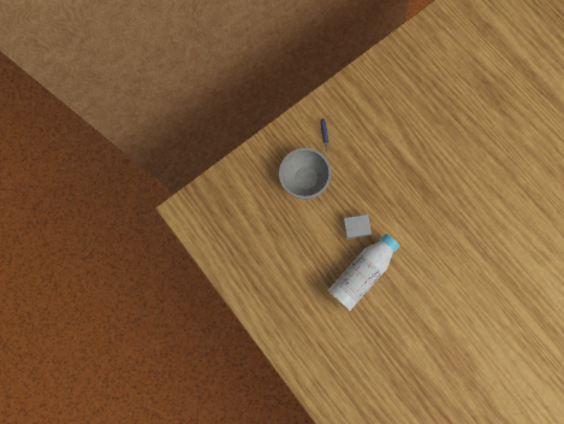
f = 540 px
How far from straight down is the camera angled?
12°
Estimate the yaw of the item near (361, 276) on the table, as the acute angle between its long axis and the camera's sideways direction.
47°
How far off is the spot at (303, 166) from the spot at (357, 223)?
0.133 meters
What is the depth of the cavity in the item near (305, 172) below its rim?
0.030 meters
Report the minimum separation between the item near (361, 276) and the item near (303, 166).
0.111 meters
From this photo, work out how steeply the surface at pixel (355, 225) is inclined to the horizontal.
0°
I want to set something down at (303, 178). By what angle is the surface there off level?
0°
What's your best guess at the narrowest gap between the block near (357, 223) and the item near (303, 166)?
0.052 meters
